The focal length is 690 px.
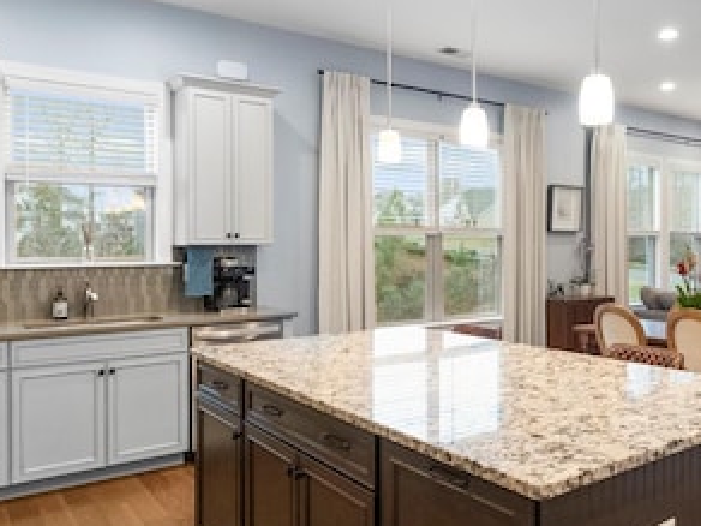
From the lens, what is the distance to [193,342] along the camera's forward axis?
4.33m

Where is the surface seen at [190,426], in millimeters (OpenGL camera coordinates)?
(-899, -960, -4331)

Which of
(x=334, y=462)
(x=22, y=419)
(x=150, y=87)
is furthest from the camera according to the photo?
(x=150, y=87)

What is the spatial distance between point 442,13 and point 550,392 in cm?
331

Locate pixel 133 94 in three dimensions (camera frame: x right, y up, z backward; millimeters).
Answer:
(-1315, 1061, -4624)

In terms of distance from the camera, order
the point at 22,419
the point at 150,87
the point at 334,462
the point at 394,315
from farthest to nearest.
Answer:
1. the point at 394,315
2. the point at 150,87
3. the point at 22,419
4. the point at 334,462

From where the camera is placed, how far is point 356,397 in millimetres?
2005

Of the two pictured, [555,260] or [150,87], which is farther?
[555,260]

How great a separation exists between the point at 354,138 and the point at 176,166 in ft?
4.27

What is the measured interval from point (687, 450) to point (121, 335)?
328cm

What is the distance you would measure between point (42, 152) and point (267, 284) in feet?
5.20

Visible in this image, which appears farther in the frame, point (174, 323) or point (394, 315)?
point (394, 315)

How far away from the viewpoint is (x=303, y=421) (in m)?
2.15

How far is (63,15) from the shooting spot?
4.41 metres

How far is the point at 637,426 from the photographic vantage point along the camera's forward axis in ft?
5.13

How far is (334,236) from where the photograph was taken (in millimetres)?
5152

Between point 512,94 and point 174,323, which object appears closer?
point 174,323

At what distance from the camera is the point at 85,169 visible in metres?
4.56

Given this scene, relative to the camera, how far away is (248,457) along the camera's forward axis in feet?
8.48

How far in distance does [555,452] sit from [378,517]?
0.57m

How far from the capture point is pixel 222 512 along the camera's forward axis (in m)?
2.85

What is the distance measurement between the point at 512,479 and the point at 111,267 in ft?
12.3

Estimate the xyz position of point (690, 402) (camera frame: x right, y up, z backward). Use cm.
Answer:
(92, -38, -175)
